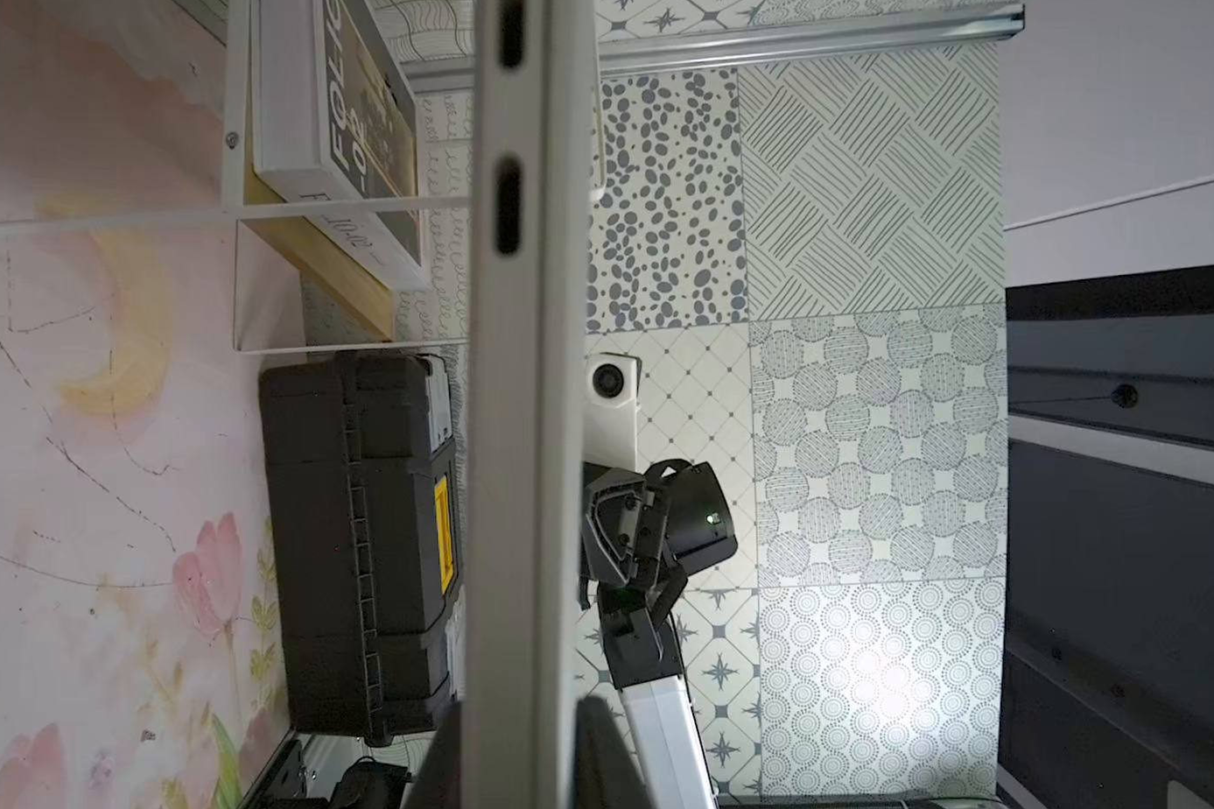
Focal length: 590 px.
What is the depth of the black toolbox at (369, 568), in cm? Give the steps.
Physical span ≈ 40.2 cm
Edge pixels: (350, 354), (385, 740)
Apparent span = √((385 − 350)² + (740 − 354)²) = 388 px
Distance = focal length × physical span / apparent span = 590 × 40.2 / 388 = 61.1 cm
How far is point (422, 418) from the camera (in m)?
0.65
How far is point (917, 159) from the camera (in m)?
0.79
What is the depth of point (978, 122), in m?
0.78
